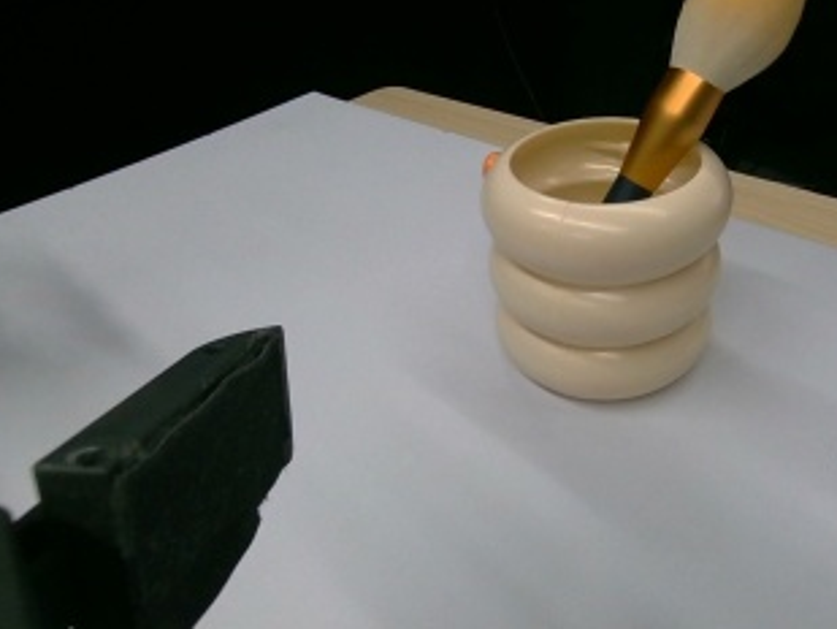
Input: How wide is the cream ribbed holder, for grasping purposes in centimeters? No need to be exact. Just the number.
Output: 9
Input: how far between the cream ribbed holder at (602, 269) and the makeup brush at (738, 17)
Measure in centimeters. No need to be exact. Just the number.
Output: 10
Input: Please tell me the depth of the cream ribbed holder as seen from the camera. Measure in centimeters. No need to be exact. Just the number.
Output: 21
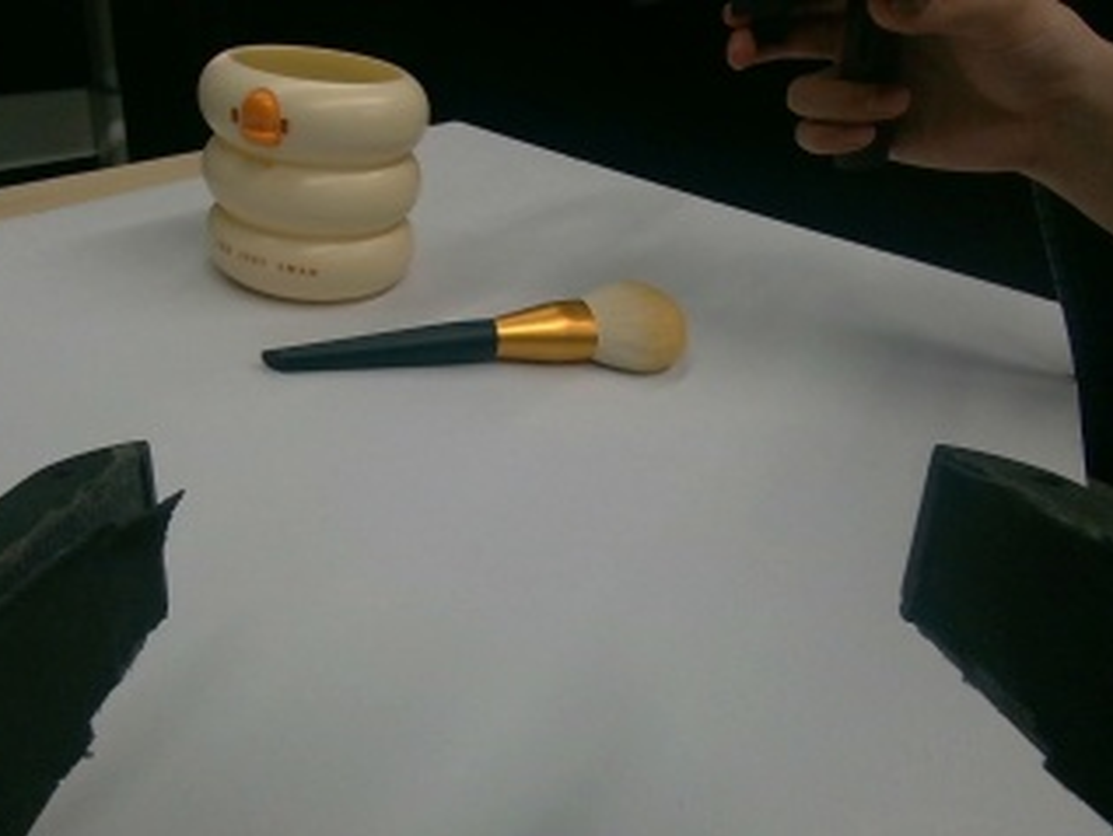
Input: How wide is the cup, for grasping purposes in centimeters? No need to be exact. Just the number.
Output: 10
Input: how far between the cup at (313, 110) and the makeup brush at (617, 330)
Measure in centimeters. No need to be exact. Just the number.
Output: 16
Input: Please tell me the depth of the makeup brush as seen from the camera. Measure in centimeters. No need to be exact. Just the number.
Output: 34
